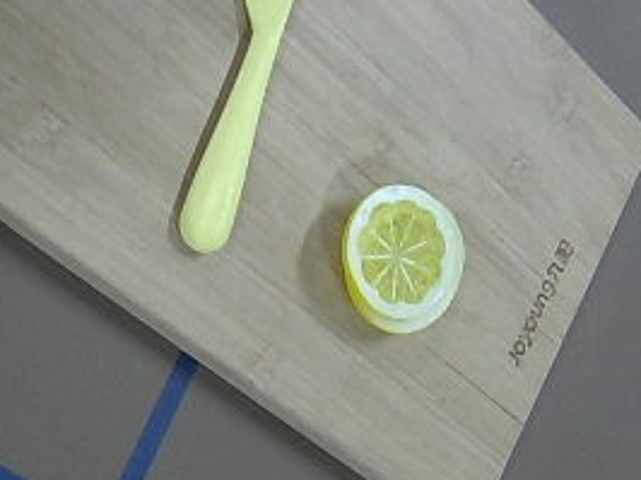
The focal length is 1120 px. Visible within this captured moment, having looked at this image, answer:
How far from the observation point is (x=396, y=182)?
0.52 m

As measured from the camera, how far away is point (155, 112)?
1.482ft

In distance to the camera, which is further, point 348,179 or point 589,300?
point 589,300

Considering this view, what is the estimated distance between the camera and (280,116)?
1.593ft

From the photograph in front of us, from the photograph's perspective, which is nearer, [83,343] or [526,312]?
[83,343]

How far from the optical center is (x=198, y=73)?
0.46 meters

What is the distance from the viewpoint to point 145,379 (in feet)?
1.49

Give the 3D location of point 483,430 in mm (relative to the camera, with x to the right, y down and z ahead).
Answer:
(78, 91, 541)

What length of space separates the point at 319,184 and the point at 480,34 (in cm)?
12.1

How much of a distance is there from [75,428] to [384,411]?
0.476ft

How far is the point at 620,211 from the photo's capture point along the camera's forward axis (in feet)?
1.98

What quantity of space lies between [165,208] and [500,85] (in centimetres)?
19.4

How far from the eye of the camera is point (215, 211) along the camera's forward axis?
0.45 metres

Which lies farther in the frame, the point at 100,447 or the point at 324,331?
the point at 324,331

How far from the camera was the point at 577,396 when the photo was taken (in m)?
0.60

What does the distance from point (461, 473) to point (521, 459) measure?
53 mm

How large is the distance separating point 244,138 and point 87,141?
0.07m

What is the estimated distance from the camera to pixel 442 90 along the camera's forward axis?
0.54m

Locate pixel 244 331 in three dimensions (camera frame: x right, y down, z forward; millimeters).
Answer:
(-32, 38, 468)

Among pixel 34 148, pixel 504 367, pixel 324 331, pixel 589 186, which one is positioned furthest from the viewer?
pixel 589 186

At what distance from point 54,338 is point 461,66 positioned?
237mm

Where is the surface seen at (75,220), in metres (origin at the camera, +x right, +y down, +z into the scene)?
(-0.094, -0.008, 0.428)

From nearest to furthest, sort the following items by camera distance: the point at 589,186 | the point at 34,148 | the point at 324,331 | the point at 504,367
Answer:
the point at 34,148, the point at 324,331, the point at 504,367, the point at 589,186
